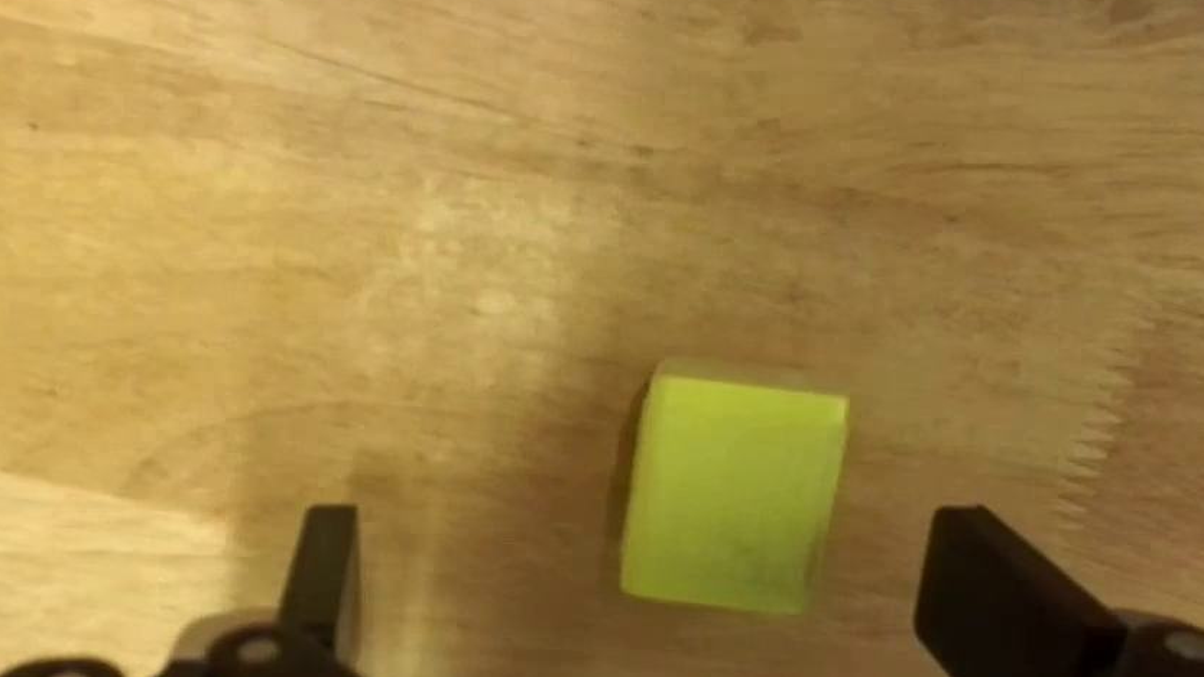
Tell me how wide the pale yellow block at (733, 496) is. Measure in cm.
Around 3.0 cm, I'd say.
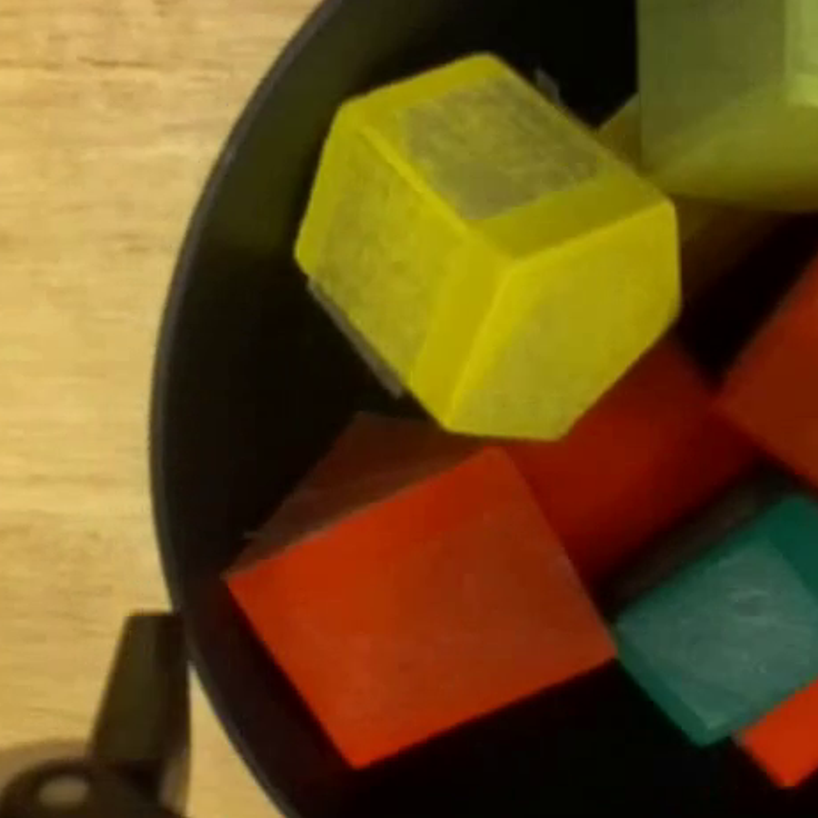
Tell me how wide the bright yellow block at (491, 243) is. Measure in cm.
Around 5.2 cm, I'd say.
